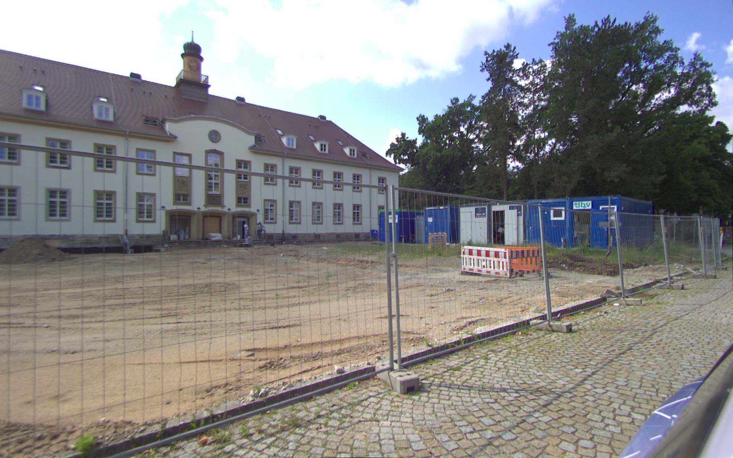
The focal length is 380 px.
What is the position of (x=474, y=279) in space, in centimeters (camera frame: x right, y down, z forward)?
(383, 180, 1284)

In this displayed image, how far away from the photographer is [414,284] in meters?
13.0

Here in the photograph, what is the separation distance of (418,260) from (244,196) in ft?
80.3

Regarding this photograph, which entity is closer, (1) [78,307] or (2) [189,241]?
(1) [78,307]

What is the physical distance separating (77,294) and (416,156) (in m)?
59.1

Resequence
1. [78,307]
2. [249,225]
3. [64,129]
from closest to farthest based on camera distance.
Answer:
[78,307]
[64,129]
[249,225]

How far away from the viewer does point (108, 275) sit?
16147mm

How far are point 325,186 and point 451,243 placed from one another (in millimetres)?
24922

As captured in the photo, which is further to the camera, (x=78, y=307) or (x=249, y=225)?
(x=249, y=225)

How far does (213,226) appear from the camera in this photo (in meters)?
37.4

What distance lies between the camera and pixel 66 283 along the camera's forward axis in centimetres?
1376

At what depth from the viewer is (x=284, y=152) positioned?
134 ft

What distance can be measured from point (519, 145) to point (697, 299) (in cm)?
4276

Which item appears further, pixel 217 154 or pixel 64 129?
pixel 217 154

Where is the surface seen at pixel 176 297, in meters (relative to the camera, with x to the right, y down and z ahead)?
(-5.41, 2.04, 11.07)

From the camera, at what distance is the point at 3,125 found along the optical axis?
27.5 m

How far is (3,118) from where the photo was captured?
27.4 m

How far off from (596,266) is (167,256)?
972 inches

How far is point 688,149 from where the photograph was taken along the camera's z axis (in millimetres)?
49245

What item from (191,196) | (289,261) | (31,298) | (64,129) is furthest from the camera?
(191,196)

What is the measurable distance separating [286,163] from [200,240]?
482 inches

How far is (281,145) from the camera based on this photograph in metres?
42.4

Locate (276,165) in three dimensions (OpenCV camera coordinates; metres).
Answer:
(-9.17, -6.13, 40.94)
